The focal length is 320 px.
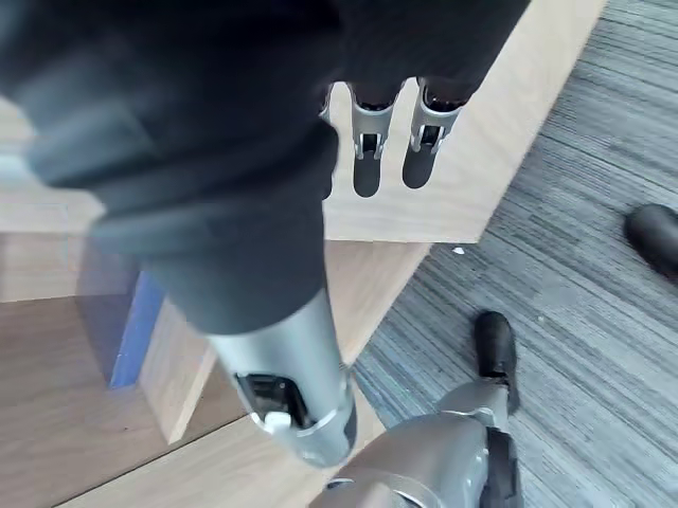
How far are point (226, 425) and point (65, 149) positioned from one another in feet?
1.871

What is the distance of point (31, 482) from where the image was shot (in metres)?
0.368

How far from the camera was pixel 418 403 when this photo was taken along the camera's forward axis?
0.733 m

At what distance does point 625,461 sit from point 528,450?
5.64 inches

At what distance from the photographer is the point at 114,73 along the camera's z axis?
0.044m

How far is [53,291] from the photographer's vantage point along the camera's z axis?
23.15 inches

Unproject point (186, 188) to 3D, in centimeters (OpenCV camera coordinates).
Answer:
(-2.8, -1.5, 6.5)

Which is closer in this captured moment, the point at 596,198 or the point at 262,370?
the point at 262,370

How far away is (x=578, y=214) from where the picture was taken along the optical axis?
0.535 metres

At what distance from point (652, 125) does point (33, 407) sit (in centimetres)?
96.9

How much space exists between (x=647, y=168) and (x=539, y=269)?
8.20 inches

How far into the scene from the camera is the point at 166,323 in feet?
1.492

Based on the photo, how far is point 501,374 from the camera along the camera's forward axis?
580mm

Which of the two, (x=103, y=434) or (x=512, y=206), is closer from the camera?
(x=103, y=434)

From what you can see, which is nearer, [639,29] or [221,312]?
[221,312]

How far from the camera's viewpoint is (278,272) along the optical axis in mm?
79

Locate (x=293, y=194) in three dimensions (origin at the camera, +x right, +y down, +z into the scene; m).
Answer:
(-0.007, -0.015, 0.066)
